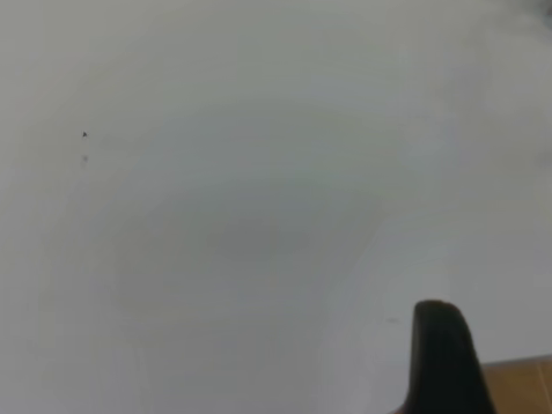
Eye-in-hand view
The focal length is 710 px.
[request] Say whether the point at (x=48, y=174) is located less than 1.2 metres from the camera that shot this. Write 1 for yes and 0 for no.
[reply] 1
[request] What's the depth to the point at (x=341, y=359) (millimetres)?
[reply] 466
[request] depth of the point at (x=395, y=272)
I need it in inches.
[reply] 19.3
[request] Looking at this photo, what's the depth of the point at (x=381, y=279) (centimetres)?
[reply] 48.7
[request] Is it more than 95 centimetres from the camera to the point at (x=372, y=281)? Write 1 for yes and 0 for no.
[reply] 0
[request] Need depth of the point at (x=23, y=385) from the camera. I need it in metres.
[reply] 0.470
